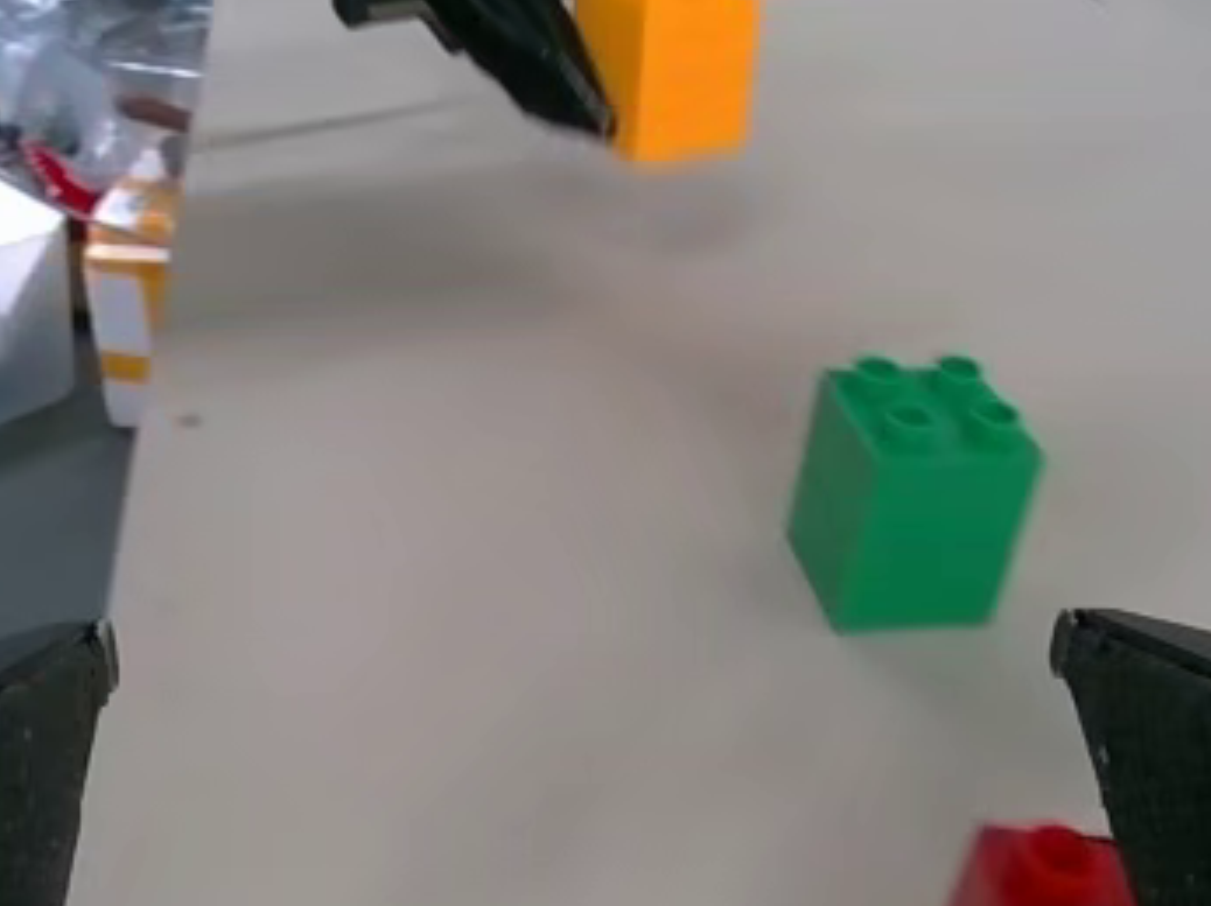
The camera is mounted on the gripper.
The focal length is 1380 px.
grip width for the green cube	4.2 cm
